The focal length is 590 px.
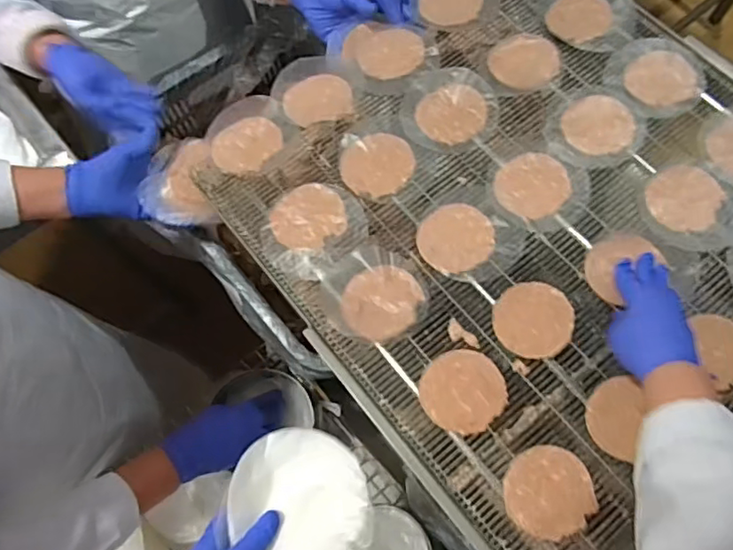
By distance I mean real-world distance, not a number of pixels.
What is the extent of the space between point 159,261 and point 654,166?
4.253 ft

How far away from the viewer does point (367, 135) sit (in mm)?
738

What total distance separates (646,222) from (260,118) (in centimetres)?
49.5

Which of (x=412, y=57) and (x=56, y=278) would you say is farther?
(x=56, y=278)

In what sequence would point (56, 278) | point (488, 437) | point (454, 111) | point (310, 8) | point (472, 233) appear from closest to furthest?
point (488, 437) → point (472, 233) → point (454, 111) → point (310, 8) → point (56, 278)

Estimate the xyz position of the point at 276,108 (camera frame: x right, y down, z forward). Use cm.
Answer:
(-11.1, -21.4, 78.4)

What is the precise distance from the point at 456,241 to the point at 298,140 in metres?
0.249

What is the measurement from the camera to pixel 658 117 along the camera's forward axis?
0.704 metres

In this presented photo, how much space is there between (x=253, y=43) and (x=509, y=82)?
453 mm

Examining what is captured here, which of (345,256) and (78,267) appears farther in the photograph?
(78,267)

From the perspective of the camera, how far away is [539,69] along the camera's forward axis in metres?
0.744

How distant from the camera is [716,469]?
0.408 metres

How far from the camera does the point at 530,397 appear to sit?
0.600m

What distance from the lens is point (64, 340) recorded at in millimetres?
779

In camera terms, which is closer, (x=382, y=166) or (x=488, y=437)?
(x=488, y=437)

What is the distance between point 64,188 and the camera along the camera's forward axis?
79.2 cm

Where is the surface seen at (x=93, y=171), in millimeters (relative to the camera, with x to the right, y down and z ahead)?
(-339, -129, 783)

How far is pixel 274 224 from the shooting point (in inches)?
28.08

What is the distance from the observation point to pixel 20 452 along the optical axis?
679 millimetres

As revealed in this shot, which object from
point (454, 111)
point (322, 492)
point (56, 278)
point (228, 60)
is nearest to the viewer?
point (322, 492)

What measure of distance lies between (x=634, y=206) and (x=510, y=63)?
0.834ft

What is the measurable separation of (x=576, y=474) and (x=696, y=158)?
0.407 metres

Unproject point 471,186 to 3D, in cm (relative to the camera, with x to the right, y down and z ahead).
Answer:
(12.9, -10.6, 70.3)
